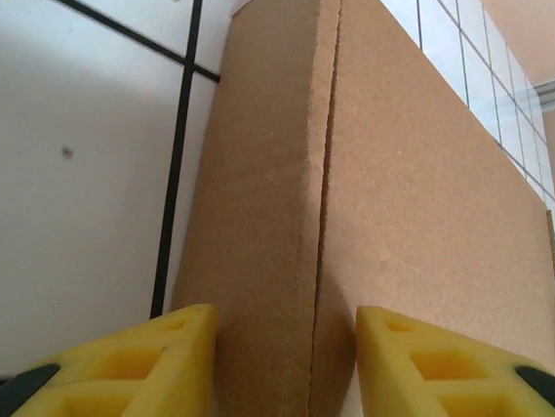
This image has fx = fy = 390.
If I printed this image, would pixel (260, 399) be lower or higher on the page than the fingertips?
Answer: Lower.
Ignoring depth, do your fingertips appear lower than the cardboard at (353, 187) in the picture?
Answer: Yes.
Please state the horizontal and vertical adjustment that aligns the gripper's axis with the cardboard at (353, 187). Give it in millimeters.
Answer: 20 millimeters to the right, then 23 millimeters up.
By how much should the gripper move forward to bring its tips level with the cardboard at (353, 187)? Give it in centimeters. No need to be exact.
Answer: ~3 centimeters.
